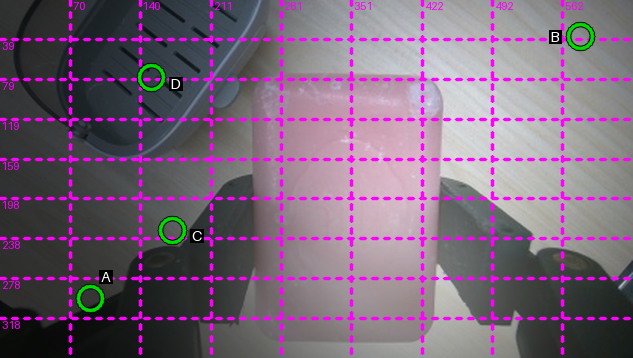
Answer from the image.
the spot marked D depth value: 17.6 cm
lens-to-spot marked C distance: 21.7 cm
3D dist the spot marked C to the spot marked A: 7.5 cm
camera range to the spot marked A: 22.0 cm
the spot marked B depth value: 20.9 cm
